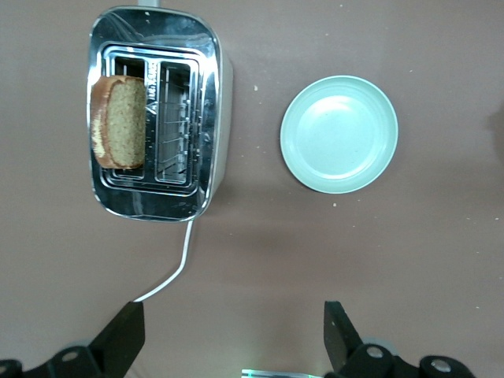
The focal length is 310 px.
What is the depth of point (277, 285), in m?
0.609
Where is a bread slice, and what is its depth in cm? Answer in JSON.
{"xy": [118, 96], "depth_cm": 32.4}
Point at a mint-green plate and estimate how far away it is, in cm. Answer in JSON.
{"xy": [339, 133], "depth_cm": 53.2}
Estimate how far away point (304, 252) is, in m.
0.591
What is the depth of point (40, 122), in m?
0.536
